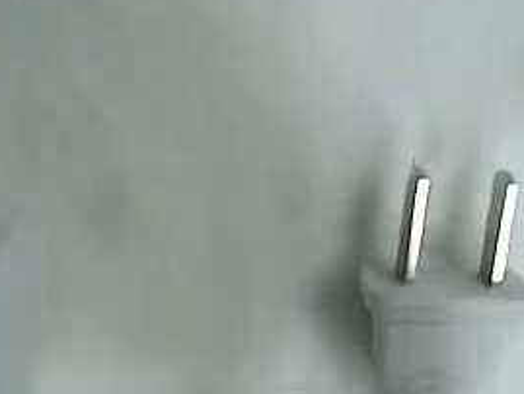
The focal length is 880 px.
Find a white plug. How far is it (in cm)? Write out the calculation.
Position in the image: (445, 316)
Edge pixels: (363, 297), (493, 364)
Apparent size = sqrt((493 - 363)^2 + (364 - 297)^2) = 146 px
Physical size: about 2.3 cm
Distance from the camera = focal length * physical size / apparent size = 880 * 2.3 / 146 = 13.9 cm
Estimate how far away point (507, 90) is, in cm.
12.5
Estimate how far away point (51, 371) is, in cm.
12.8
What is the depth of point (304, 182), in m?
0.125
